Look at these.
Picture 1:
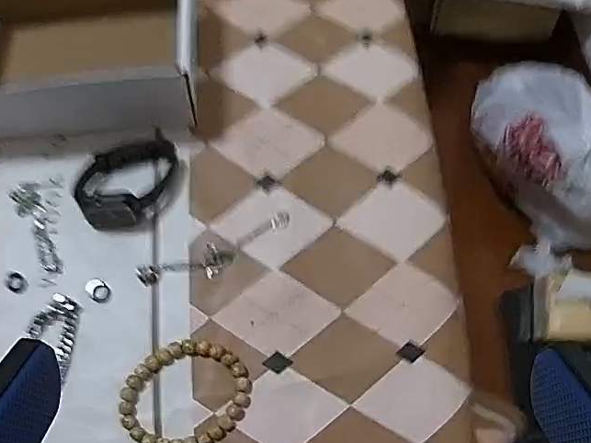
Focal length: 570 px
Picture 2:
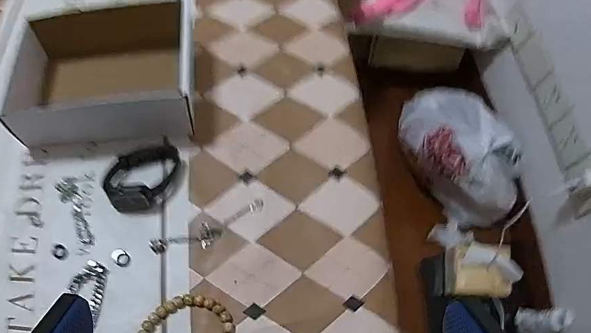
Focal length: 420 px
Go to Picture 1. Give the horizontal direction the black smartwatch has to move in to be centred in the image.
Right
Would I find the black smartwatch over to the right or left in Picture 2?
Left
